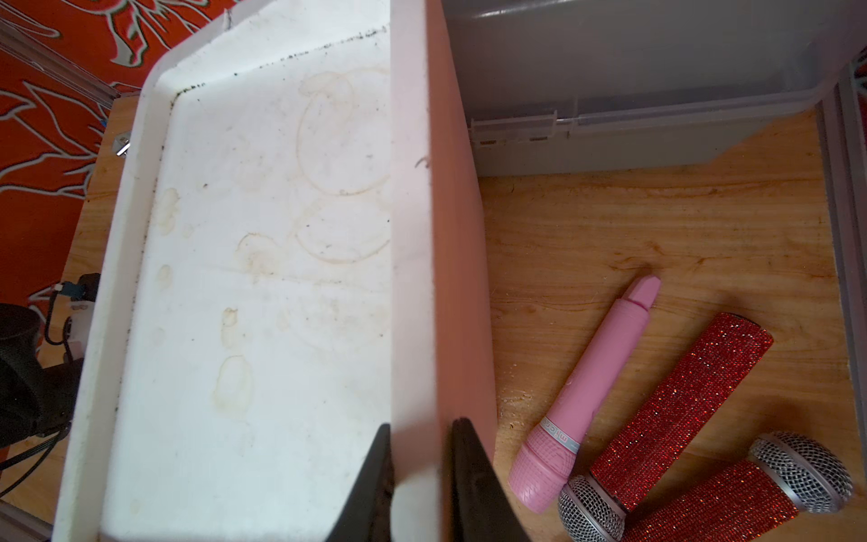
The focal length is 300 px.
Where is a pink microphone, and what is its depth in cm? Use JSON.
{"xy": [597, 389], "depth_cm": 28.3}
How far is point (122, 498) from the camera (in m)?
0.141
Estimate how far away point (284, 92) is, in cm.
15.9
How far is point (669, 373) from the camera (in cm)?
28.2
